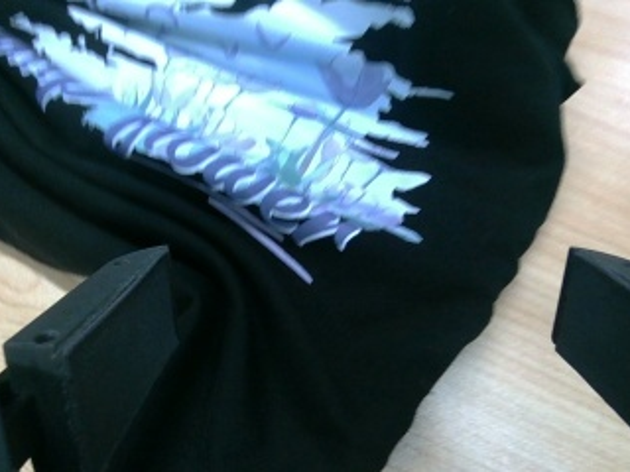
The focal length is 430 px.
Prompt: What's the camera's distance to pixel 422,347?
Response: 15.6 cm

Prompt: Now find how far pixel 422,347 is from pixel 337,441.
Response: 4.5 cm

Prompt: Which is farther from the spot the photo was taken from, pixel 203,268 or pixel 264,58?
Response: pixel 264,58

Prompt: Tell me the distance from the viewpoint to pixel 91,264.
Response: 16.6 cm

